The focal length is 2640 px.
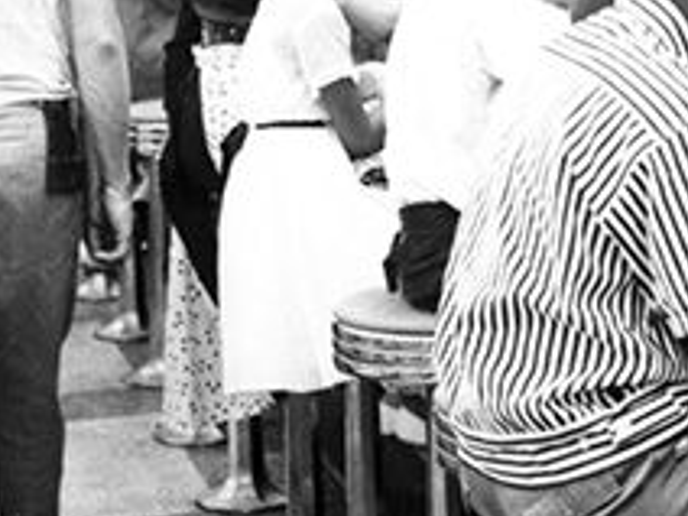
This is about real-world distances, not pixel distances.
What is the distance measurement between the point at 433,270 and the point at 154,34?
3.08 metres

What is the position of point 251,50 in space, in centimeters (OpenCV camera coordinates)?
(-20, -44, 565)

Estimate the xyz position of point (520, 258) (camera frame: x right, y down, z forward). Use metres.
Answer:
(0.22, 0.00, 3.34)

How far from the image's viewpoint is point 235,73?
6.08 metres

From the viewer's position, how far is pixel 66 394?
8016 mm

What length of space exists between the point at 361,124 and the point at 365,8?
73 cm

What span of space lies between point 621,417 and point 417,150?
1.40 m

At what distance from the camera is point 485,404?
3.41 meters

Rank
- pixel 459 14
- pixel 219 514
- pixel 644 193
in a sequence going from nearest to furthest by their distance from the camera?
pixel 644 193 < pixel 459 14 < pixel 219 514

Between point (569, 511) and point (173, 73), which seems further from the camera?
point (173, 73)

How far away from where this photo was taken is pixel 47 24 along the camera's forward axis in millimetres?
5048

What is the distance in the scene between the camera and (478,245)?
3.45 m

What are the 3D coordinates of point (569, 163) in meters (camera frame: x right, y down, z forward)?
(0.28, -0.12, 3.25)

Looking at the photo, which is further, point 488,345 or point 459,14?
point 459,14

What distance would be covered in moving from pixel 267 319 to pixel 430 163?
1.10 metres

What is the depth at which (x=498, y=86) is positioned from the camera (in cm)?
455

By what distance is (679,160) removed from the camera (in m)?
3.20

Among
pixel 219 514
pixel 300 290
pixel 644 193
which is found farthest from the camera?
pixel 219 514

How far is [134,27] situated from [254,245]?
2.01 meters

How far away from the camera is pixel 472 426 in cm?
346

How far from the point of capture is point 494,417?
11.1 ft

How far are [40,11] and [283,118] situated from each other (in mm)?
737

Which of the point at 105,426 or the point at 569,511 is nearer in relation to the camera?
the point at 569,511
